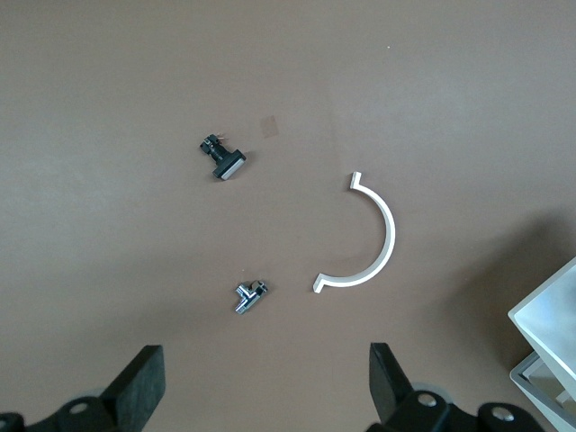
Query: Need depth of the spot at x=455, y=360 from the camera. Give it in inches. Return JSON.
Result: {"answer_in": 22.7}
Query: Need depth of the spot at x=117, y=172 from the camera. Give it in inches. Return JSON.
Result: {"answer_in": 20.6}
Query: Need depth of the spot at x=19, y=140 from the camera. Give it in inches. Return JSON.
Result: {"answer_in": 20.2}
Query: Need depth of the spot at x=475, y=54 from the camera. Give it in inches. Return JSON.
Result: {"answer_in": 20.7}
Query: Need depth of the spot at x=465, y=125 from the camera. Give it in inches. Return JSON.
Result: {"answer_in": 21.1}
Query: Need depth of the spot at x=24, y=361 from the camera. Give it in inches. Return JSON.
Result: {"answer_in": 21.7}
